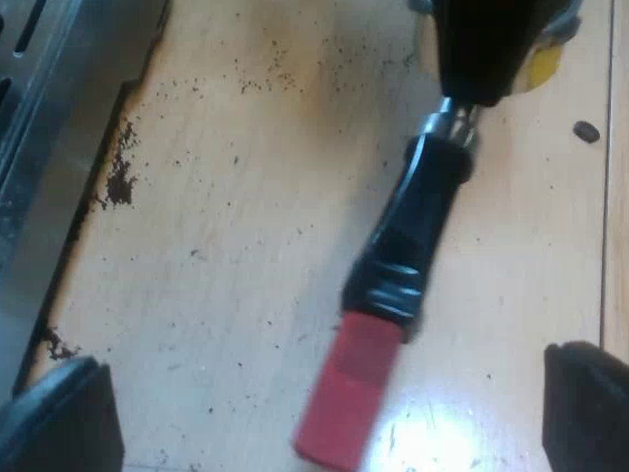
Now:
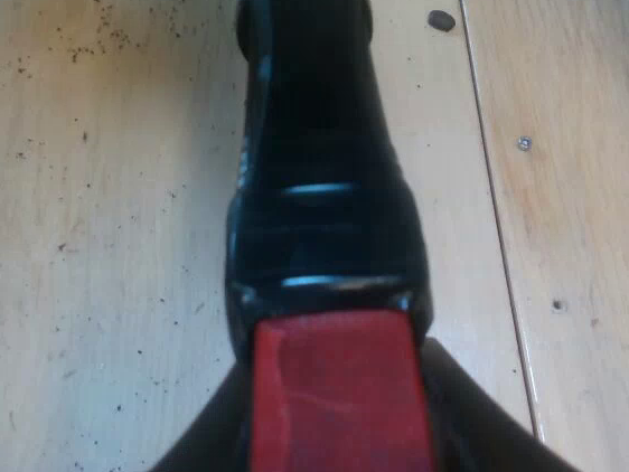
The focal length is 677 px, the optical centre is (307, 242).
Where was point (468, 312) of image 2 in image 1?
hidden
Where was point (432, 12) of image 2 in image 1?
[579, 122]
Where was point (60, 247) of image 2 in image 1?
[192, 253]
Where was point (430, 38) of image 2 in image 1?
[572, 145]
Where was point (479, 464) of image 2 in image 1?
on the gripper
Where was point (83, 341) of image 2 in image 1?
[192, 341]
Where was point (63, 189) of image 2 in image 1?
[206, 202]
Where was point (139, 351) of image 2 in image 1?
[239, 364]
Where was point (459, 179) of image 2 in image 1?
[572, 283]
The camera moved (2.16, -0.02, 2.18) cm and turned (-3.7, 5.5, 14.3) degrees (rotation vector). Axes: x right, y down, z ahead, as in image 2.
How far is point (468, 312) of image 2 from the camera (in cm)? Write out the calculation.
Same point in image 1: hidden, so can't triangulate
Depth by eye ≈ 27.0 cm
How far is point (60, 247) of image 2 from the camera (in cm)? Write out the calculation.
Same point in image 1: (192, 253)
Lens distortion: small
Without the rotation = (192, 253) rotated by (3.7, -5.5, -14.3) degrees = (126, 246)
Shift in x = 126 - 60 = 66 px
Pixels from centre = 126 - 307 = -181 px
Depth = (focal length · move right - pixels from centre · move ahead) / shift = (677 · 2.16 - (-181) · 2.18) / 66 = (1462.32 - (-394.58)) / 66 = 1856.9 / 66 = 28.1 cm
